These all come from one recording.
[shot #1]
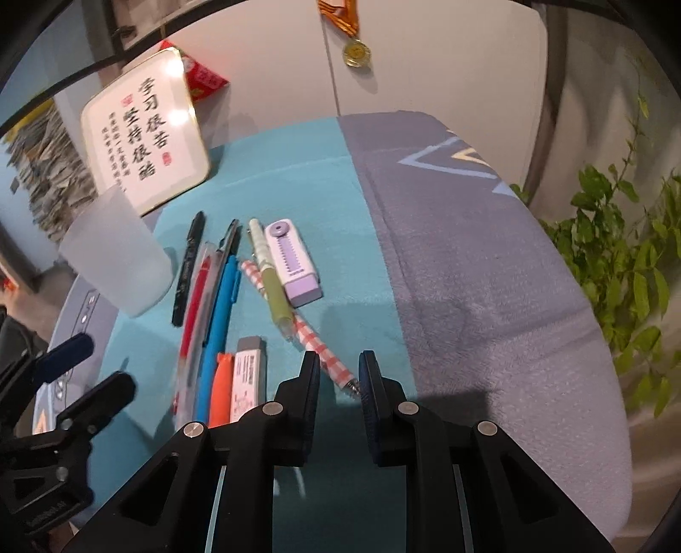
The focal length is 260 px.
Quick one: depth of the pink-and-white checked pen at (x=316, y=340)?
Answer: 14.3 cm
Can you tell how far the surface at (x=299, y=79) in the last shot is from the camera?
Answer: 43.2 cm
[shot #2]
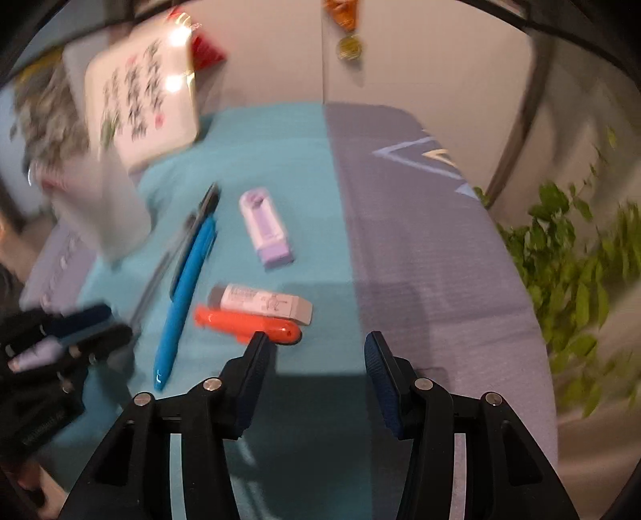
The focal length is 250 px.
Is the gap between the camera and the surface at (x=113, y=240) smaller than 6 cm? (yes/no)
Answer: no
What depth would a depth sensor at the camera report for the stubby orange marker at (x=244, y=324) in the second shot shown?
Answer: 13.3 cm
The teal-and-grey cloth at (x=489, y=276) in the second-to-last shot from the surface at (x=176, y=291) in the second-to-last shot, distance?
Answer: 23.6 cm
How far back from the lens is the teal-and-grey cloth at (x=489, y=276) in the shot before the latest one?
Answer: 15.6 cm
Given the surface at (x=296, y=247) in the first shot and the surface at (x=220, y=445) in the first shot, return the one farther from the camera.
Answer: the surface at (x=296, y=247) in the first shot
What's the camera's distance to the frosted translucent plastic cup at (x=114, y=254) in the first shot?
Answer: 14.1 cm
